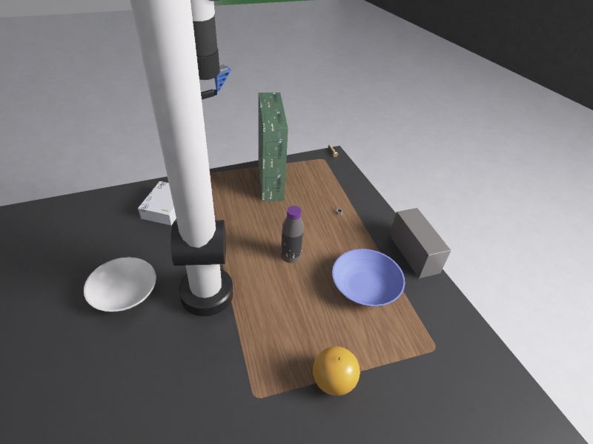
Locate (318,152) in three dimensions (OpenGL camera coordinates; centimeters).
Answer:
(6.7, 21.6, -128.5)

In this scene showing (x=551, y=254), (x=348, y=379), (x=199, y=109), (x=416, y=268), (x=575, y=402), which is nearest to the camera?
(x=199, y=109)

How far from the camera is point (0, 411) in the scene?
680mm

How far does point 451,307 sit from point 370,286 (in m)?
0.17

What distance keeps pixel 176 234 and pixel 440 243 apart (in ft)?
1.83

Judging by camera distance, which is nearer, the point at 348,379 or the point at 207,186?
the point at 207,186

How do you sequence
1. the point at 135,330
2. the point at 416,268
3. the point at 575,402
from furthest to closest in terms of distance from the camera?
1. the point at 575,402
2. the point at 416,268
3. the point at 135,330

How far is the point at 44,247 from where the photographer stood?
3.080 feet

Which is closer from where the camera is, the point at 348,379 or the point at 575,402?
the point at 348,379

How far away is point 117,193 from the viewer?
42.80 inches

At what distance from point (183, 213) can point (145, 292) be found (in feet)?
0.93

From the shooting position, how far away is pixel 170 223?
100.9 cm

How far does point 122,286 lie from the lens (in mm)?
869

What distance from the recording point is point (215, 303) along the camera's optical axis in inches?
32.17

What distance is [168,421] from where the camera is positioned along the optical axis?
685mm

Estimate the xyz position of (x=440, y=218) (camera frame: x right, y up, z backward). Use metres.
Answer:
(0.825, 0.019, -2.384)

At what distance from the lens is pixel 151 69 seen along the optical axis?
48.5 centimetres

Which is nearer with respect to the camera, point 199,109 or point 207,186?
point 199,109

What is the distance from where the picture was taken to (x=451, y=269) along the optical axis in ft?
6.91

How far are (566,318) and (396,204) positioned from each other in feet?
3.31

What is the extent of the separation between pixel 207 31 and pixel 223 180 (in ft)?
1.39

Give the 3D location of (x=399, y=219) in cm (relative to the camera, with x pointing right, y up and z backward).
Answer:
(24.2, 0.6, -97.4)
